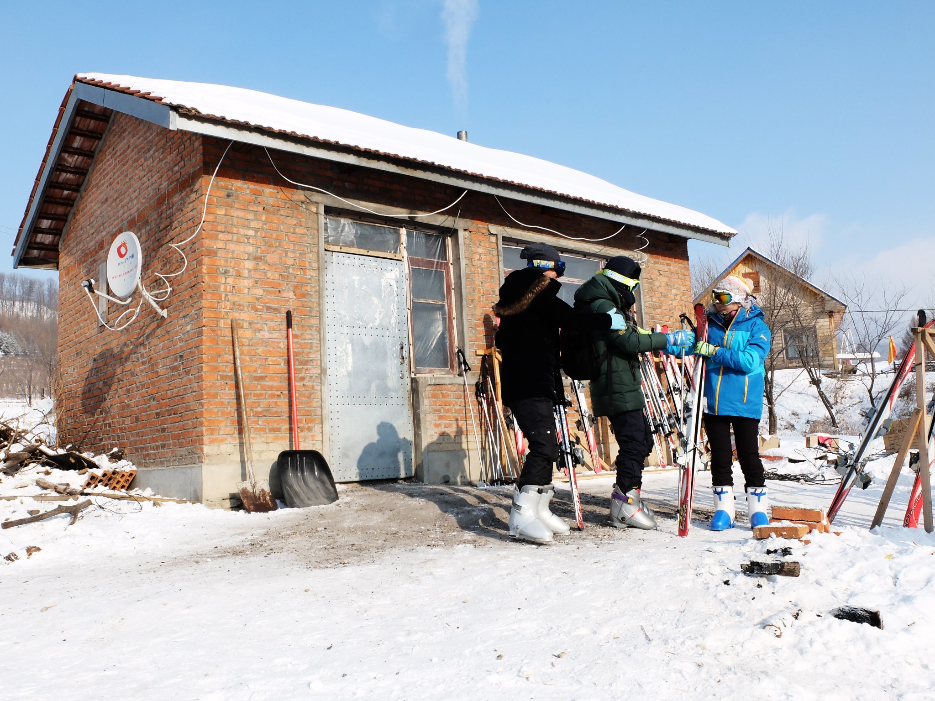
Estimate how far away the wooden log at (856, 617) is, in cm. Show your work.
Opposite edges: (830, 612), (882, 624)
Real span: about 20.4 cm
Span in pixels = sqrt((882 - 830)^2 + (624 - 612)^2) = 53 px
Focal length: about 720 px
Distance = focal length * real span / span in pixels = 720 * 20.4 / 53 = 277.1 cm
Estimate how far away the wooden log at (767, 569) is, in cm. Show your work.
Opposite edges: (741, 568), (800, 569)
Real span: about 26.7 cm
Span in pixels = sqrt((800 - 741)^2 + (569 - 568)^2) = 59 px
Distance = focal length * real span / span in pixels = 720 * 26.7 / 59 = 325.8 cm
